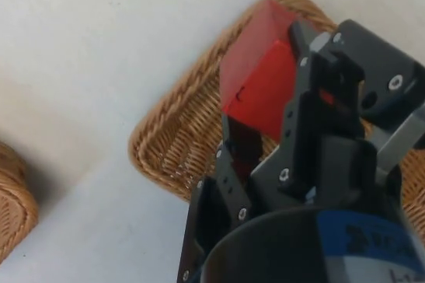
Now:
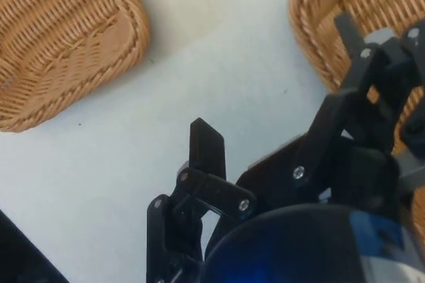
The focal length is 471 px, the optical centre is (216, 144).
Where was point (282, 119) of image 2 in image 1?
[182, 209]
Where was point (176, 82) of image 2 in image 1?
[86, 206]
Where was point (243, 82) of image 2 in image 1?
[139, 192]
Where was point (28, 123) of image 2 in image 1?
out of view
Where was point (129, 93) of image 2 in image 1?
[52, 223]
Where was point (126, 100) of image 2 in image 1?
[52, 229]
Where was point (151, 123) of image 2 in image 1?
[81, 239]
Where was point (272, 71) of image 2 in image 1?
hidden
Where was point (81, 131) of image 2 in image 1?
[28, 259]
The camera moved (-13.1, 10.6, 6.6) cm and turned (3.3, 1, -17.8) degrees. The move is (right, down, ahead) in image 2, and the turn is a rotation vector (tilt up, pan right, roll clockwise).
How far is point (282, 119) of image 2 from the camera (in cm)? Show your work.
In image 1: (182, 209)
Lens distortion: small
Corrected for the turn = (182, 209) rotated by (-3.3, -1, 17.8) degrees = (151, 222)
Parallax in x = 151 − 282 = -131 px
Pixels from centre = 151 − 216 = -65 px
Depth = (focal length × move right − pixels from centre × move ahead) ÷ parallax = (471 × (-13.1) − (-65) × 6.6) ÷ (-131) = (-6170.1 − (-429)) ÷ (-131) = -5741.1 ÷ (-131) = 43.8 cm
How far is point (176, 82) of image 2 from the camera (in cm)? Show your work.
In image 1: (86, 206)
Lens distortion: small
Corrected for the turn = (86, 206) rotated by (-3.3, -1, 17.8) degrees = (59, 189)
Parallax in x = 59 − 176 = -117 px
Pixels from centre = 59 − 216 = -157 px
Depth = (focal length × move right − pixels from centre × move ahead) ÷ parallax = (471 × (-13.1) − (-157) × 6.6) ÷ (-117) = (-6170.1 − (-1036.2)) ÷ (-117) = -5133.9 ÷ (-117) = 43.9 cm
